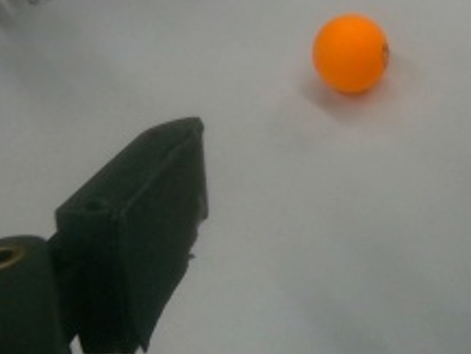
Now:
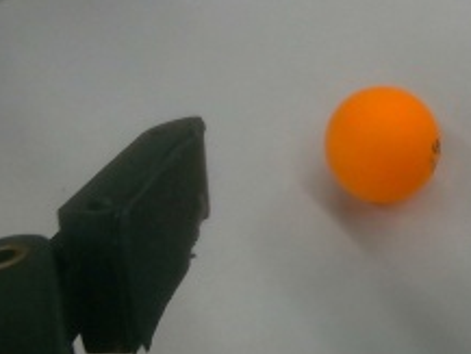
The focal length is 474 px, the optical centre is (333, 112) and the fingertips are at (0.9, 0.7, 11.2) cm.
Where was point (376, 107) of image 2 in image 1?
[346, 26]
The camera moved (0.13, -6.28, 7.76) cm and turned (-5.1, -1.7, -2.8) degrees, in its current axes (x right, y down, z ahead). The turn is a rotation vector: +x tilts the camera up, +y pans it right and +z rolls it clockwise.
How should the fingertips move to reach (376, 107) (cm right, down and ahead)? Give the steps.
In image 1: (346, 26)
Lens distortion: small
With the camera's turn undone = (346, 26) rotated by (5.1, 1.7, 2.8) degrees = (366, -17)
Disparity in y = -17 - 107 = -124 px
Pixels from centre = -17 - 112 = -129 px
Depth = (focal length * move down - pixels from centre * move ahead) / disparity = (474 * (-6.28) - (-129) * 7.76) / (-124) = (-2976.72 - (-1001.04)) / (-124) = -1975.68 / (-124) = 15.9 cm
Right of the camera = (x - centre x) * depth / focal length = (376 - 333) * 15.9 / 474 = 1.4 cm
Down from the camera = (y - centre y) * depth / focal length = (107 - 112) * 15.9 / 474 = -0.2 cm
Offset = (right, down, depth) - fingertips = (1.4, -0.2, 15.9) - (0.9, 0.7, 11.2) = (0.5, -0.9, 4.7) cm
Is that point where the fingertips would close? no
